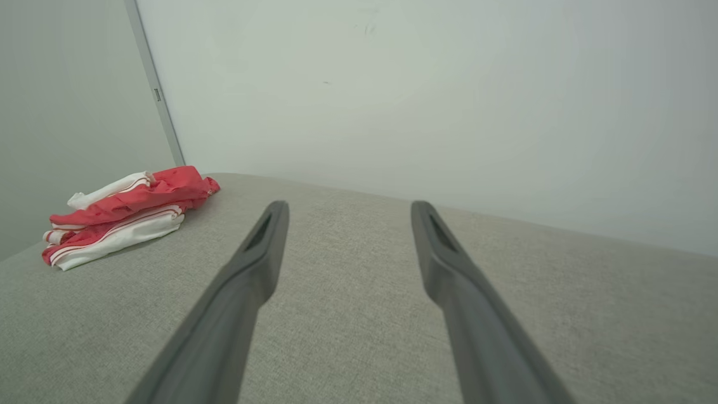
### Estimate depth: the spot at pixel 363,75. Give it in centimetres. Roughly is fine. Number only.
59

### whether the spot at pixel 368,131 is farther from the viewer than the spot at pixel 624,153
Yes.

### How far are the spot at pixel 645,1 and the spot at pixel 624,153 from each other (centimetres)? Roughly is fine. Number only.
20

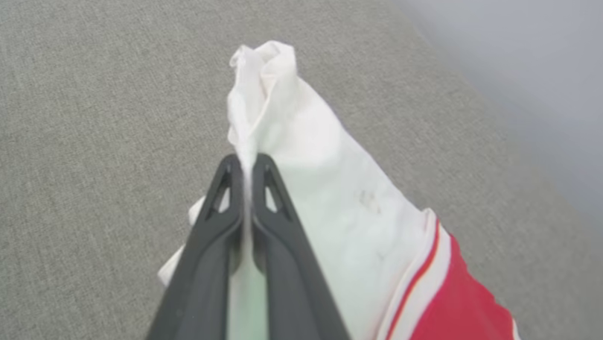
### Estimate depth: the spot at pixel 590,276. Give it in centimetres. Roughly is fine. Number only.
27

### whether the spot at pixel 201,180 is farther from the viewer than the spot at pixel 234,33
No.

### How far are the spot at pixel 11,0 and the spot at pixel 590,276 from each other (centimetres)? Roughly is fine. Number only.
48

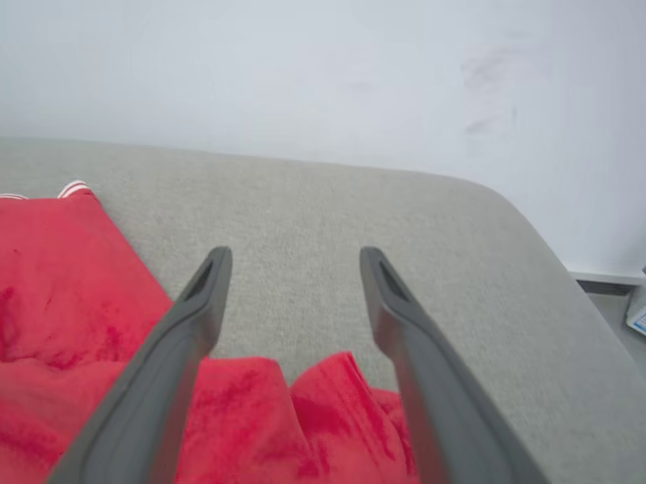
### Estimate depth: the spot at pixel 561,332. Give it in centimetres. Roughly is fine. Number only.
27

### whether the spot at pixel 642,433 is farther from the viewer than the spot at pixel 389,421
Yes.

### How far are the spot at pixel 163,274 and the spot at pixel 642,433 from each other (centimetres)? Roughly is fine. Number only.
35

